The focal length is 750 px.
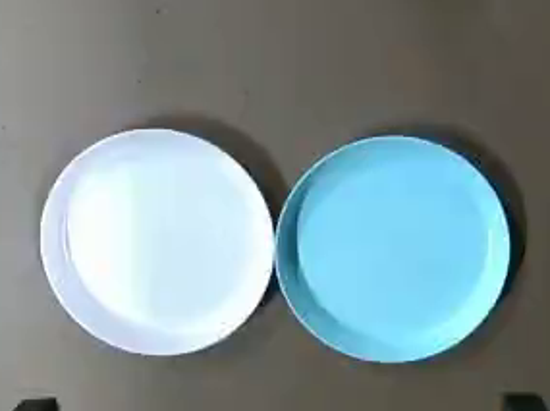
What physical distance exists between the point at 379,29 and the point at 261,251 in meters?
0.197

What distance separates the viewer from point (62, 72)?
59.0 cm

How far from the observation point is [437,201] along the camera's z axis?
585mm

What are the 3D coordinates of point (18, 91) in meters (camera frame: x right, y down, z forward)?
(-0.201, -0.090, 0.597)

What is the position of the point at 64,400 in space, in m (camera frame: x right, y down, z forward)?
(-0.175, 0.162, 0.656)

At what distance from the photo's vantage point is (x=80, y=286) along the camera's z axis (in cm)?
62.4

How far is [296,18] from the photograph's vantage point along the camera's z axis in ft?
1.852

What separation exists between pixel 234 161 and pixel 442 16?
195 mm

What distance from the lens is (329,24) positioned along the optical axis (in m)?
0.563

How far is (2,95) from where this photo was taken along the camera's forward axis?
1.963ft

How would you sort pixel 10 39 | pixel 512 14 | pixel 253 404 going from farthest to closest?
pixel 253 404 > pixel 10 39 > pixel 512 14

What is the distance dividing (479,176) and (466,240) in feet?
0.181

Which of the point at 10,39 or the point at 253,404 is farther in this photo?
the point at 253,404

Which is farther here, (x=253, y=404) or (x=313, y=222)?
(x=253, y=404)

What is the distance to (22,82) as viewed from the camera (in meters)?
0.594

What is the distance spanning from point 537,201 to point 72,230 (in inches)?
14.63

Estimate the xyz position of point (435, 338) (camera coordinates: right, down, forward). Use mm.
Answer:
(130, 107, 607)

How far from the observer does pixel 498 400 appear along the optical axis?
0.624 meters

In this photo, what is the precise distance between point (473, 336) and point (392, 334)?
0.067 metres

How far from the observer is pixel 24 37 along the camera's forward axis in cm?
58.6

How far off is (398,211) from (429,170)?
0.041 metres

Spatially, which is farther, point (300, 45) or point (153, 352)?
point (153, 352)

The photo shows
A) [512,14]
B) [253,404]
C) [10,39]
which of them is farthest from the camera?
[253,404]
